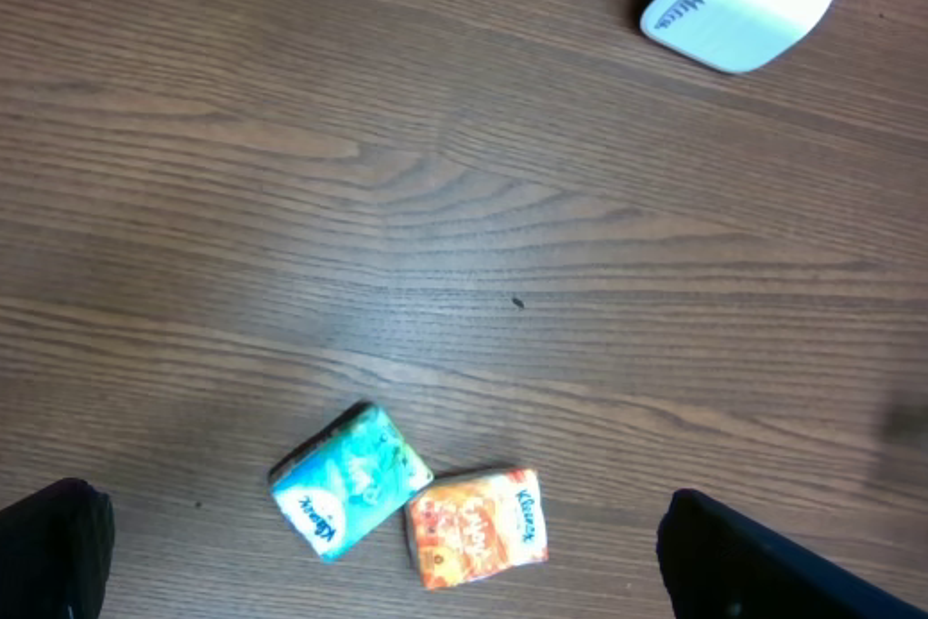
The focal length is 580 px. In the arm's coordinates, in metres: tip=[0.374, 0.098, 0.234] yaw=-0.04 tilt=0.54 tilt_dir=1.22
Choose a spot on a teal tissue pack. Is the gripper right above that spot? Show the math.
Teal tissue pack: at (354, 476)
Where the gripper would land: (300, 390)
Gap right in the image ≈ 0.028 m
Gap up in the image ≈ -0.044 m
Image right, in the arm's axes = (cos(yaw), sin(yaw)) = (cos(-0.04), sin(-0.04)) = (0.999, -0.040)
Image up, in the arm's axes = (-sin(yaw), cos(yaw)) = (0.040, 0.999)
Move = gap right × image right + gap up × image up = 0.028 × (0.999, -0.040) + (-0.044) × (0.040, 0.999) = (0.026, -0.045) m
New position = tip + move = (0.374, 0.098) + (0.026, -0.045) = (0.400, 0.053) m
Distance to move = √(0.026² + (-0.045)²) = 0.052 m
Lined up (within 0.02 m)? 0.052 ≥ 0.02, so no
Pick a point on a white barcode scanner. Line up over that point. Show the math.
White barcode scanner: at (728, 24)
Where the gripper would land: (300, 390)
Gap right in the image ≈ 0.245 m
Gap up in the image ≈ 0.220 m
Image right, in the arm's axes = (cos(yaw), sin(yaw)) = (cos(-0.04), sin(-0.04)) = (0.999, -0.040)
Image up, in the arm's axes = (-sin(yaw), cos(yaw)) = (0.040, 0.999)
Move = gap right × image right + gap up × image up = 0.245 × (0.999, -0.040) + 0.220 × (0.040, 0.999) = (0.254, 0.210) m
New position = tip + move = (0.374, 0.098) + (0.254, 0.210) = (0.628, 0.308) m
Distance to move = √(0.254² + 0.210²) = 0.330 m
Already lined up (within 0.02 m)? 0.330 ≥ 0.02, so no
